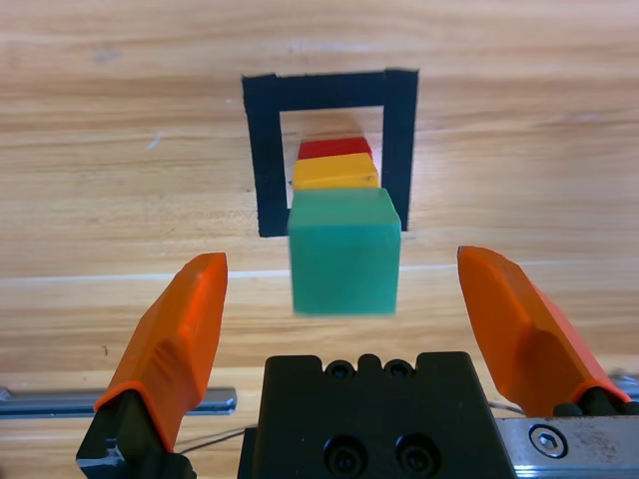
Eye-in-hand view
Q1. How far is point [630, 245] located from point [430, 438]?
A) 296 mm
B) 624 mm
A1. A) 296 mm

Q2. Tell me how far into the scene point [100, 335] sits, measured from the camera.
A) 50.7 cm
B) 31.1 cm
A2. B) 31.1 cm

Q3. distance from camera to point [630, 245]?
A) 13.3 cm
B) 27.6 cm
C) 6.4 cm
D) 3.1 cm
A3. B) 27.6 cm

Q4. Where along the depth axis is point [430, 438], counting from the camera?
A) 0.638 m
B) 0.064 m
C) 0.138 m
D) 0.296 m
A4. B) 0.064 m

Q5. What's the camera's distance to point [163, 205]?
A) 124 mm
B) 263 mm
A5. B) 263 mm

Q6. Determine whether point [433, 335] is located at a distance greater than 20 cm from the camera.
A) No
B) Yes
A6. B) Yes

